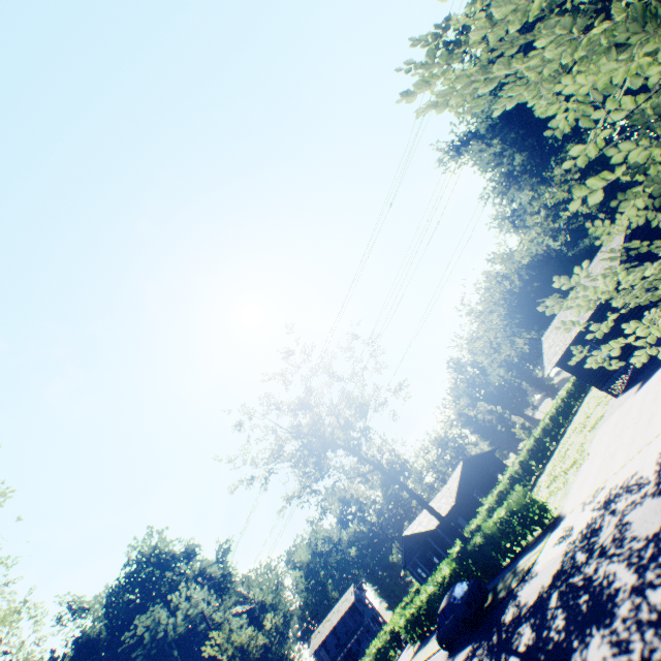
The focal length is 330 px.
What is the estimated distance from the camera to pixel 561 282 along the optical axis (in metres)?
1.84

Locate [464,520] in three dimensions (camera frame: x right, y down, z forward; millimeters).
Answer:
(15770, 22346, 38969)

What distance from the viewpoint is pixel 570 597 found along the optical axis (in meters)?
10.1

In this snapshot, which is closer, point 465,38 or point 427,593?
point 465,38

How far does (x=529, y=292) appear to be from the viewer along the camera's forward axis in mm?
48312

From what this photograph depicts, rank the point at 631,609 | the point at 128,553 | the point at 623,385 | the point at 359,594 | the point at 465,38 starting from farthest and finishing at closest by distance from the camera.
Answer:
1. the point at 359,594
2. the point at 128,553
3. the point at 623,385
4. the point at 631,609
5. the point at 465,38

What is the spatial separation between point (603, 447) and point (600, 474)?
12.1 feet

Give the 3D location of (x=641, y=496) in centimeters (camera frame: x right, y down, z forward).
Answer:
(978, 520, 1038)

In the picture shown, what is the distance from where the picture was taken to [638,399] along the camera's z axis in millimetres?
18797

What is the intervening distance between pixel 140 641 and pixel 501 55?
6938cm

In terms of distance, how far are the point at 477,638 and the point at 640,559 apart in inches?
452

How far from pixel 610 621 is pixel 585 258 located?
5441 cm

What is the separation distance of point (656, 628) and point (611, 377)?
2350 centimetres

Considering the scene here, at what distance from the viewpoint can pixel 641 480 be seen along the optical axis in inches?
437

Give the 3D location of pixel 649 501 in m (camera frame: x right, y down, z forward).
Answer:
(9.39, 5.04, 9.74)

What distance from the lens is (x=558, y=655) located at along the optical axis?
8.61m

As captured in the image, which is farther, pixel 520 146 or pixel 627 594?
pixel 520 146

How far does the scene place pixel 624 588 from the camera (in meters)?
8.01

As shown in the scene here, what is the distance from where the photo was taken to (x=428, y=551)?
4528 centimetres

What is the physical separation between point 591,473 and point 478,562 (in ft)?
30.8

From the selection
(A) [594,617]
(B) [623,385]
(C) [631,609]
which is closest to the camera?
(C) [631,609]

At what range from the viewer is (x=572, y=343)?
84.6ft
